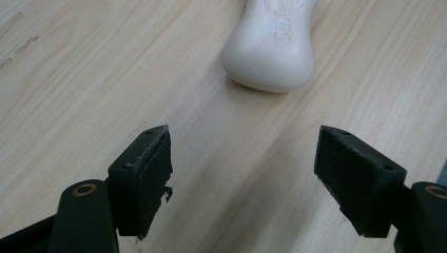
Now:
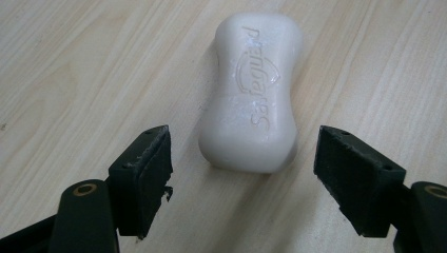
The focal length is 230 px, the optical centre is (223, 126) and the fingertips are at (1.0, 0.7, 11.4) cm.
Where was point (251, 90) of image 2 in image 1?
[276, 11]
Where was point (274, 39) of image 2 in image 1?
out of view
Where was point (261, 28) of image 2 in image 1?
out of view
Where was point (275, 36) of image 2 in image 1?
out of view
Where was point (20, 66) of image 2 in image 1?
out of view
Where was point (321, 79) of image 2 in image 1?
[337, 27]
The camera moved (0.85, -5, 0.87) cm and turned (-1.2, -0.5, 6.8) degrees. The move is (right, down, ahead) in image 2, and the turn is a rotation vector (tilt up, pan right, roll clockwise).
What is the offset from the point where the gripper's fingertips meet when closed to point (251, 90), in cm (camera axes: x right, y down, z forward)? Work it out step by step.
Match in image 1: (276, 11)
Lens distortion: small
With the camera's turn undone = (276, 11) rotated by (1.2, 0.5, -6.8) degrees = (264, -1)
Parallax in y = -1 - 90 = -91 px
Pixels from centre = -1 - 126 = -127 px
Depth = (focal length * move down - pixels from centre * move ahead) / parallax = (230 * (-5) - (-127) * 0.87) / (-91) = (-1150 - (-110.49)) / (-91) = -1039.51 / (-91) = 11.4 cm
Right of the camera = (x - centre x) * depth / focal length = (251 - 223) * 11.4 / 230 = 1.4 cm
Down from the camera = (y - centre y) * depth / focal length = (90 - 126) * 11.4 / 230 = -1.8 cm
Offset = (right, down, depth) - fingertips = (1.4, -1.8, 11.4) - (1.0, 0.7, 11.4) = (0.4, -2.5, 0.0) cm
Would closing now pinch that exact spot? no
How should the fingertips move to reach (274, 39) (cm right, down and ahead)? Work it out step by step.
Match in image 1: out of view, so can't triangulate
Estimated depth: about 12.1 cm
Right of the camera = (x - centre x) * depth / focal length = (274 - 223) * 12.1 / 230 = 2.7 cm
Down from the camera = (y - centre y) * depth / focal length = (39 - 126) * 12.1 / 230 = -4.6 cm
Offset = (right, down, depth) - fingertips = (2.7, -4.6, 12.1) - (1.0, 0.7, 11.4) = (1.7, -5.3, 0.7) cm
Would closing now pinch that exact spot? no
